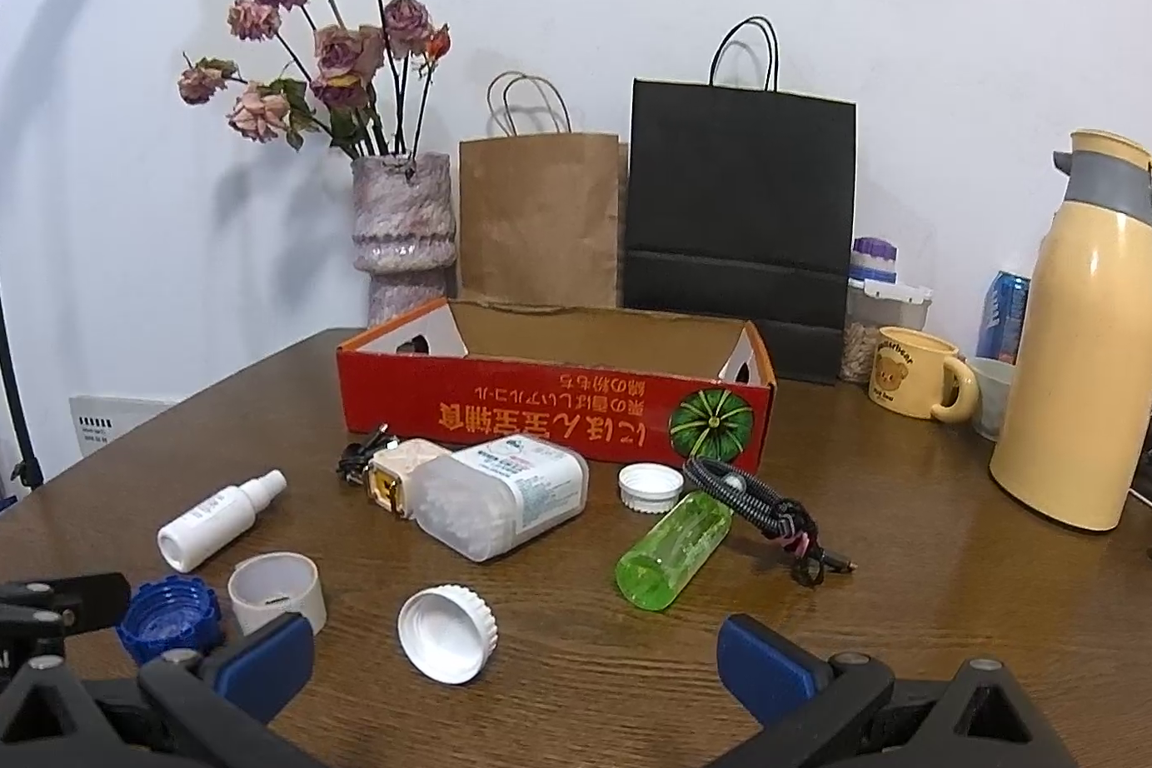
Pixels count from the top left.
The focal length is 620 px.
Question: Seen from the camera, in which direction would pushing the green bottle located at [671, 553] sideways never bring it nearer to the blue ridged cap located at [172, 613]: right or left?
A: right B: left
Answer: A

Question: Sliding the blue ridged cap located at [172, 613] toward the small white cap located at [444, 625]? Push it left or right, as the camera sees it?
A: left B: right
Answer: B

